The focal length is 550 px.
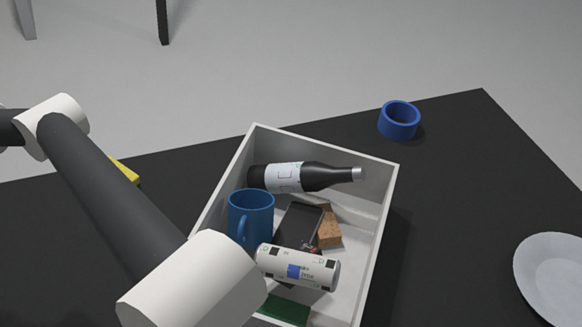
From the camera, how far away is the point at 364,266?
102.8 centimetres

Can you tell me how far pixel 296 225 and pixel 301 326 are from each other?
0.206m

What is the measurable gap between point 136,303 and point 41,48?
2563 mm

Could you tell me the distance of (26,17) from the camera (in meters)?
2.511

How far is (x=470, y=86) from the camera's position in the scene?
2.694 meters

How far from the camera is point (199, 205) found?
1.093 metres

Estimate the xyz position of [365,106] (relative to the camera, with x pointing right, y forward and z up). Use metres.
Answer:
(0.340, 2.508, 0.263)

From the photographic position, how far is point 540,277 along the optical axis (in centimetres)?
105.1

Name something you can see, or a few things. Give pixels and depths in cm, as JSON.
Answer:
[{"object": "can", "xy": [298, 267], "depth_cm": 85.2}, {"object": "mug", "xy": [251, 220], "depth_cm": 95.9}, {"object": "box", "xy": [327, 228], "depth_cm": 104.5}]

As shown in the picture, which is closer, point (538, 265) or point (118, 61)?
point (538, 265)

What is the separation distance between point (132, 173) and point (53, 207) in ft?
0.521

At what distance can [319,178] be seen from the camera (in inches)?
40.46

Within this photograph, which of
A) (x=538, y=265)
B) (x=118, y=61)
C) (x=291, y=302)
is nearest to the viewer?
(x=291, y=302)

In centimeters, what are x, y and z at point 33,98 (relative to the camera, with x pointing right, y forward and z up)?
(-108.7, 231.8, 27.3)

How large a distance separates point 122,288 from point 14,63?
75.18 inches

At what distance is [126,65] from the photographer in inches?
99.93

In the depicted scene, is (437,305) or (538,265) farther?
(538,265)

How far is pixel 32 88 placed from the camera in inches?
93.00
